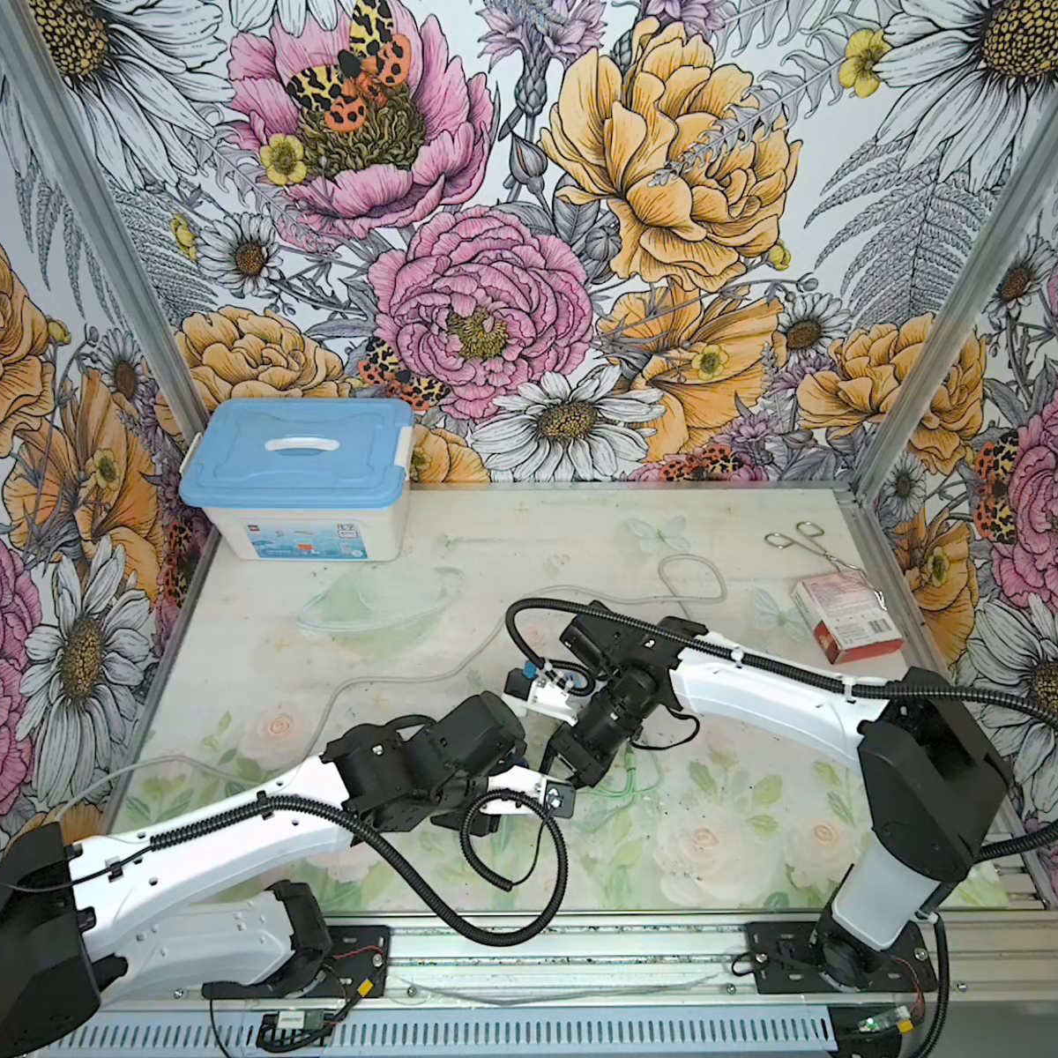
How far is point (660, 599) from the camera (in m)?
1.071
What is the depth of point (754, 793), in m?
0.881
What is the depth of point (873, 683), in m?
0.503
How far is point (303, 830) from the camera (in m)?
0.488
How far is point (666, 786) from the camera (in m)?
0.894
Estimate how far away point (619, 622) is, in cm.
59.3
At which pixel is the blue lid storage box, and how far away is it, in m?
(273, 502), 0.990 m
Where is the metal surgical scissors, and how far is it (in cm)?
(810, 532), 117.1 cm
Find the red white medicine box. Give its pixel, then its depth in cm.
(849, 622), 100.2 cm
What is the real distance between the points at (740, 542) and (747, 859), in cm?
52.3
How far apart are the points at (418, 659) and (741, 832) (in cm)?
50.6
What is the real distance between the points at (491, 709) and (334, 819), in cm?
16.0
